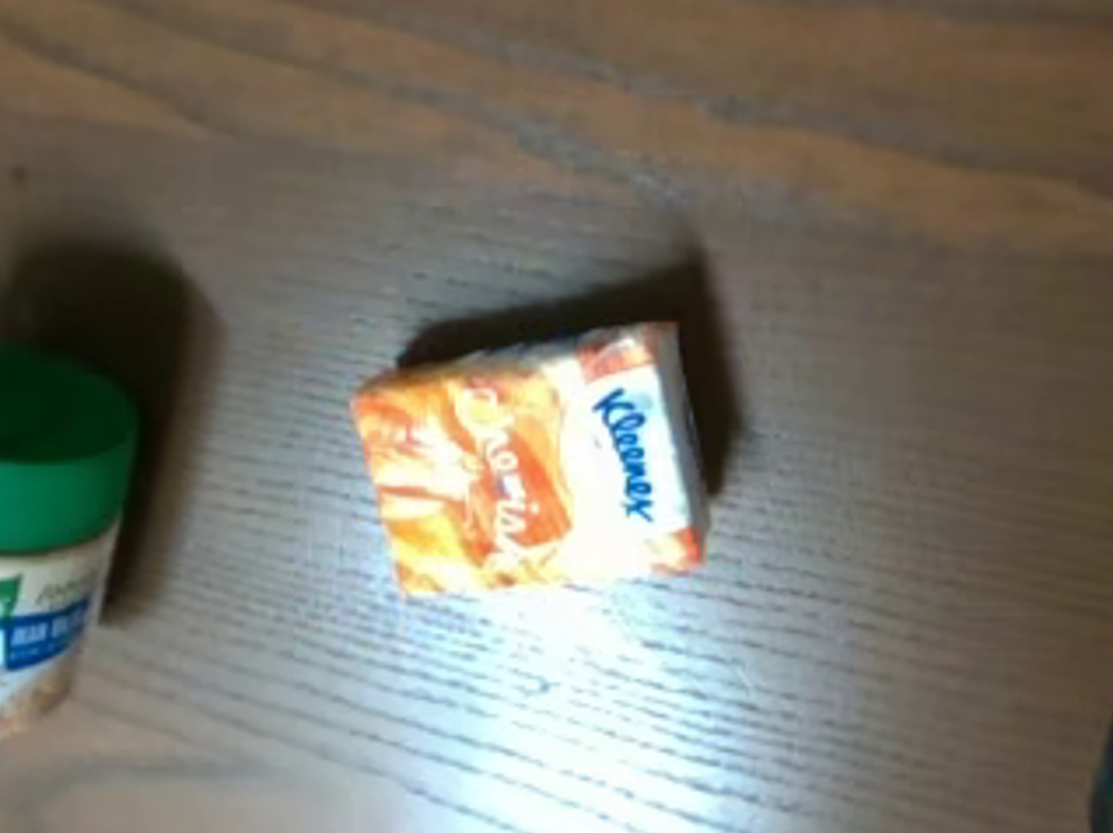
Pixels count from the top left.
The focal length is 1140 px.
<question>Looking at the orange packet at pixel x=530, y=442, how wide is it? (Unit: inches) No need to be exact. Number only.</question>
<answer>2</answer>
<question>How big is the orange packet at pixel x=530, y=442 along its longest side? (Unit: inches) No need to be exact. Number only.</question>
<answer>3</answer>
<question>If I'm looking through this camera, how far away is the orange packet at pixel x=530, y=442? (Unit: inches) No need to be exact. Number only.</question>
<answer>10</answer>
